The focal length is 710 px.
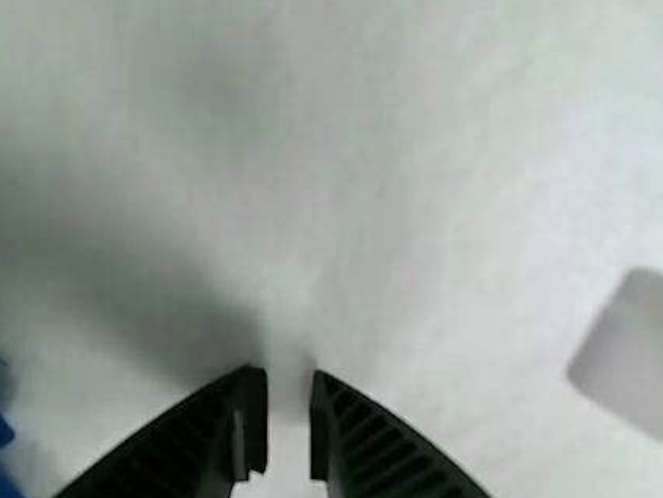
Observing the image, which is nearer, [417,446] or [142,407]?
[417,446]

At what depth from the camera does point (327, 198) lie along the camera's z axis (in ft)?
0.410

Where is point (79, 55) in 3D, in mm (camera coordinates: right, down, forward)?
(-40, -30, 112)

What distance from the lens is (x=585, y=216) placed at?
132mm

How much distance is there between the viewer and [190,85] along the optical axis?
0.382 feet

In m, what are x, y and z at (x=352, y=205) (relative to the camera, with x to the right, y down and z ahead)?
(0.004, -0.008, 0.126)

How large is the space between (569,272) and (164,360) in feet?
0.255

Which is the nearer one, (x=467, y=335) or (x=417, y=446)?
(x=417, y=446)

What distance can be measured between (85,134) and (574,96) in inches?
3.24

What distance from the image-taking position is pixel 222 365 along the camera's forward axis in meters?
0.134

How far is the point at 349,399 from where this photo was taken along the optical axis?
0.408 feet

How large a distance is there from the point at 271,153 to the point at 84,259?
1.49 inches

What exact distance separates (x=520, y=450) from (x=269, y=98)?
0.088m

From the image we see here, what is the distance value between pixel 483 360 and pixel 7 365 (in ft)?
0.294

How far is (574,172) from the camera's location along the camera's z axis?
0.129 m

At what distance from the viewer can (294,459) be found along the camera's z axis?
0.467ft

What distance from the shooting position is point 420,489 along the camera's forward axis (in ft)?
0.316

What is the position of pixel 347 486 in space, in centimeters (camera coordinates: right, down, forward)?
(0.2, 3.3, 9.8)

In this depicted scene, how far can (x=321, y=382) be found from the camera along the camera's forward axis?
0.423 feet

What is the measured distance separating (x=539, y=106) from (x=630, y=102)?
0.63 inches
